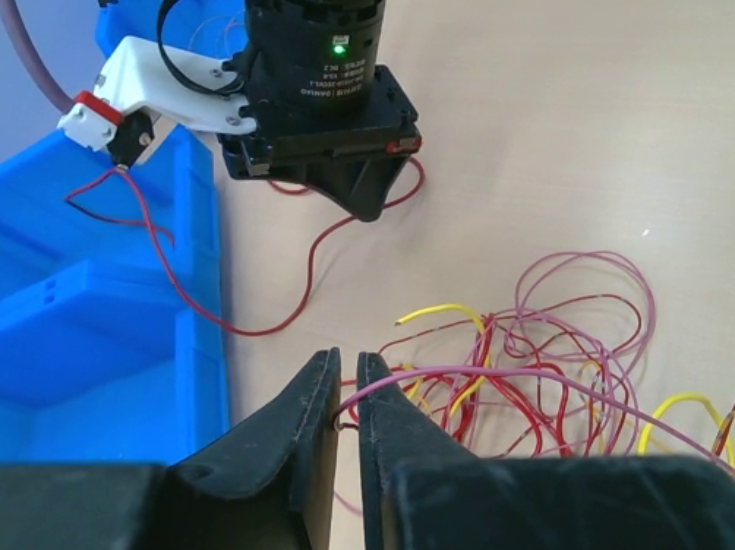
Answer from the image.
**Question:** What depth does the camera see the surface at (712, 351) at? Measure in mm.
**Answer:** 287 millimeters

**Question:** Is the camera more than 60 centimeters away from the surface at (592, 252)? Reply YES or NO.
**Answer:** NO

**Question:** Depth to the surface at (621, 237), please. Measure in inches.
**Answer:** 13.1 inches

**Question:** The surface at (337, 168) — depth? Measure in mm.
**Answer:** 324 millimeters

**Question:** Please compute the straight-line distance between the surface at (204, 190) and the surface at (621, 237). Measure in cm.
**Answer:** 29.9 centimeters

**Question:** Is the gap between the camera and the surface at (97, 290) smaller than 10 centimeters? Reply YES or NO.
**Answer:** NO

